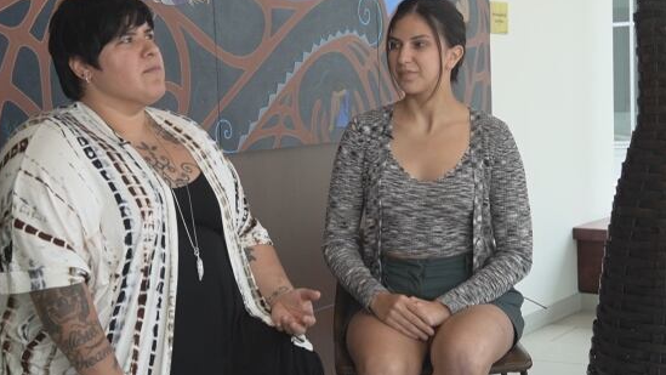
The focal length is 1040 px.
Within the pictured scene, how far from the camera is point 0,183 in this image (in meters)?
1.92

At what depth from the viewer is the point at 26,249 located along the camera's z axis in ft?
6.07

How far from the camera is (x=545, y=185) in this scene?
208 inches

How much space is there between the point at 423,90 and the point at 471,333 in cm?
65

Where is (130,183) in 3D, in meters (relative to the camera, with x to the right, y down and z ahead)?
(-0.39, -0.01, 2.02)

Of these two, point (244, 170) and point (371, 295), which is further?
point (244, 170)

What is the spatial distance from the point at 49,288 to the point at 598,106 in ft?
15.2

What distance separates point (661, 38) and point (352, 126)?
2.86 ft

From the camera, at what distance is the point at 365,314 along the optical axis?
102 inches

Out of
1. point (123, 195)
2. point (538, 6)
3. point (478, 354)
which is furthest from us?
point (538, 6)

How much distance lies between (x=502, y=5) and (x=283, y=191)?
6.36ft

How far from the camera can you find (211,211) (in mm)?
2194

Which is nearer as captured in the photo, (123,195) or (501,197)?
(123,195)

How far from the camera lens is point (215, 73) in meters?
3.05

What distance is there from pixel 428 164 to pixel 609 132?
3.74m

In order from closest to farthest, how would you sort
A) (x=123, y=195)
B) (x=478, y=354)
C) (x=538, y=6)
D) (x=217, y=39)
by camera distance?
(x=123, y=195)
(x=478, y=354)
(x=217, y=39)
(x=538, y=6)

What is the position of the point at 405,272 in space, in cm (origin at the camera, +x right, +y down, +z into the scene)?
(18, 22, 265)

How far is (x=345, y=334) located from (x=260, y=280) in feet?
1.09

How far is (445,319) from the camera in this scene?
2.53m

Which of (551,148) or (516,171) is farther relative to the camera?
(551,148)

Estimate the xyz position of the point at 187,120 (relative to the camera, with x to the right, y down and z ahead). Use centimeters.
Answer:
(-33, -15, 237)

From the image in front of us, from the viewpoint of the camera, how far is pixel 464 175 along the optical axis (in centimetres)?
264

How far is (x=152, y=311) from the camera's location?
2018mm
